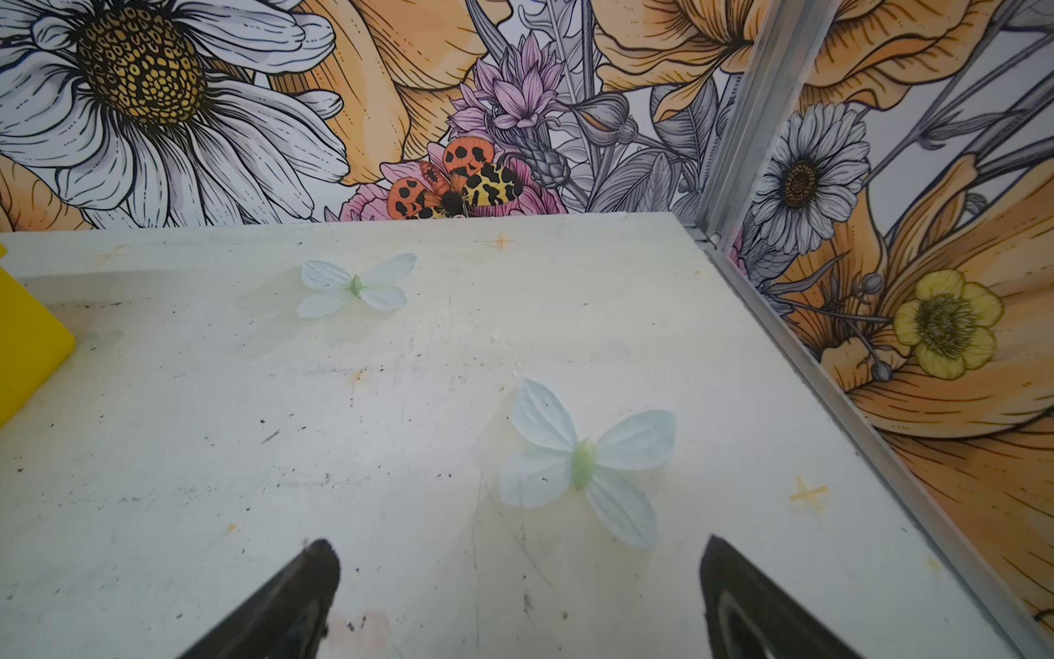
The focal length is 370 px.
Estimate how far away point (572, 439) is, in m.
0.226
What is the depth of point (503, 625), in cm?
16.3
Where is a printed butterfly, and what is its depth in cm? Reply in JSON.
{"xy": [474, 182], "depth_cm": 41.5}
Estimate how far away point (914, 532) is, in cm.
19.3
